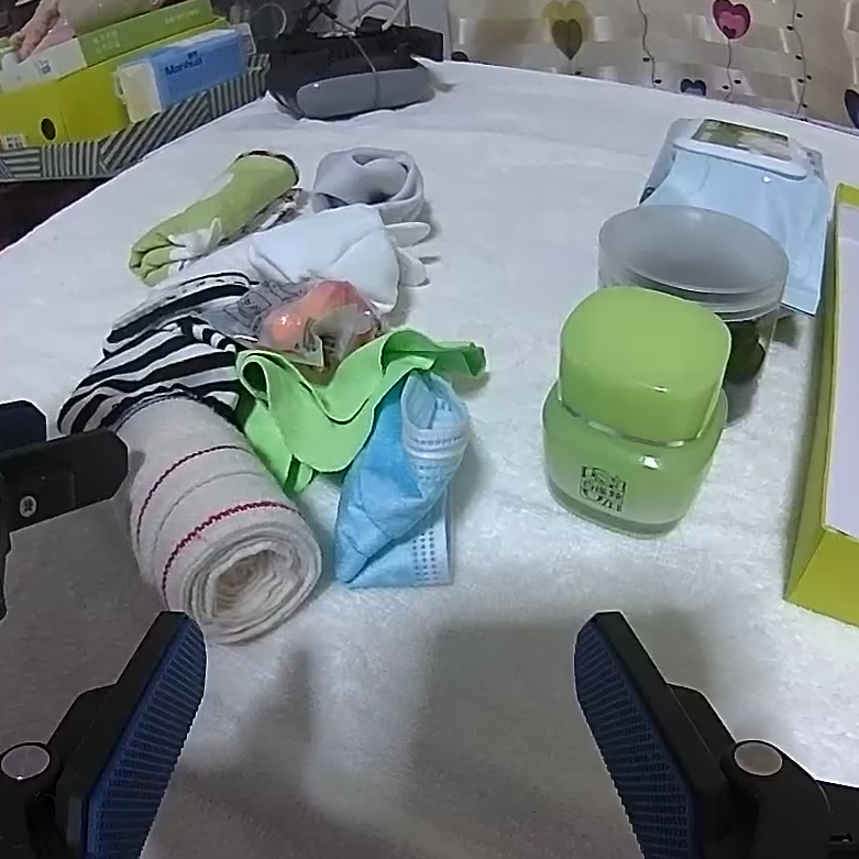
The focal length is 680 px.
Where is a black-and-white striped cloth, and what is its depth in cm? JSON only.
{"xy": [147, 364], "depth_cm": 22.4}
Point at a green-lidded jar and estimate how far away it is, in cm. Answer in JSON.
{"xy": [642, 419], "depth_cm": 16.8}
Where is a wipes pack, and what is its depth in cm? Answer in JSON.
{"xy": [741, 177], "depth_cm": 24.1}
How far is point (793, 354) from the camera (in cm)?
25.0
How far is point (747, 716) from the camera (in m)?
0.150
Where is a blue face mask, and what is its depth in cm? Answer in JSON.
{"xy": [400, 496], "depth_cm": 17.5}
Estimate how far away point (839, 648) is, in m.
0.157
